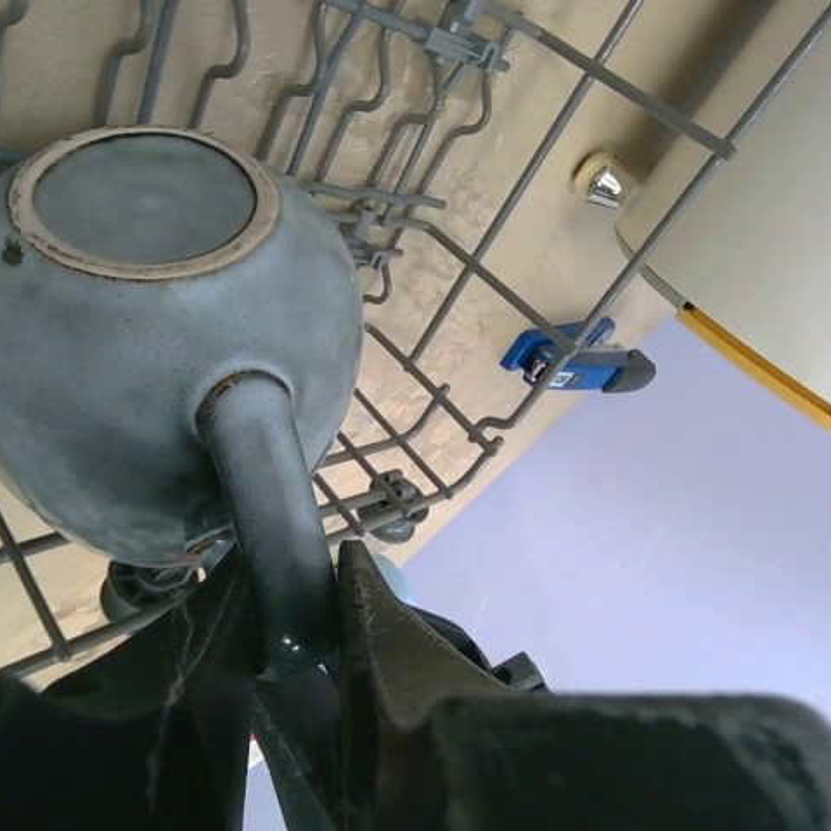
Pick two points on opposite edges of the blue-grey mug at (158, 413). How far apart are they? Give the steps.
Real size ≈ 8.9 cm
Endpoints: (72, 539), (309, 197)
Apparent size = √((309 − 72)² + (539 − 197)²) = 416 px
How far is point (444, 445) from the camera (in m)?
0.554
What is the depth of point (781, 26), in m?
0.284
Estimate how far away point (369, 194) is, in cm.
26.4
